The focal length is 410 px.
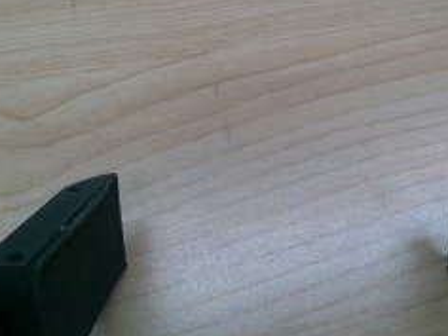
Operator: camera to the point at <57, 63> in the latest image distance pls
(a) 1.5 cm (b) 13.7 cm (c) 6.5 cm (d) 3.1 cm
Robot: (b)
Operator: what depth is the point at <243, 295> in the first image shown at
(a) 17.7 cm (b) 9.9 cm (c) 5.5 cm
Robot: (b)
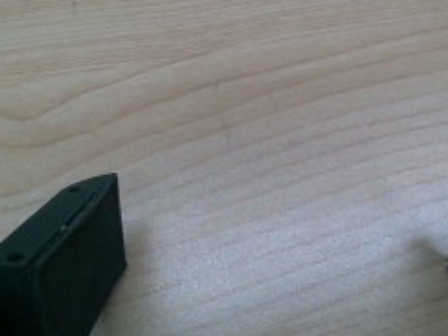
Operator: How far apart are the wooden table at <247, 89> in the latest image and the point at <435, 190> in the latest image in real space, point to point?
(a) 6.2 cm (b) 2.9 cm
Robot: (a)
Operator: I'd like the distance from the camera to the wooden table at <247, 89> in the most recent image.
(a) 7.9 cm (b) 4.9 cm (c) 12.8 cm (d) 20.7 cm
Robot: (c)
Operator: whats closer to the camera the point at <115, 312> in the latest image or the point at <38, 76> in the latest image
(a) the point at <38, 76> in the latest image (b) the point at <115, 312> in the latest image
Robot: (b)
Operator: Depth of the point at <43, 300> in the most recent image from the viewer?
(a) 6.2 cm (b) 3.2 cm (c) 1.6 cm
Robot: (a)
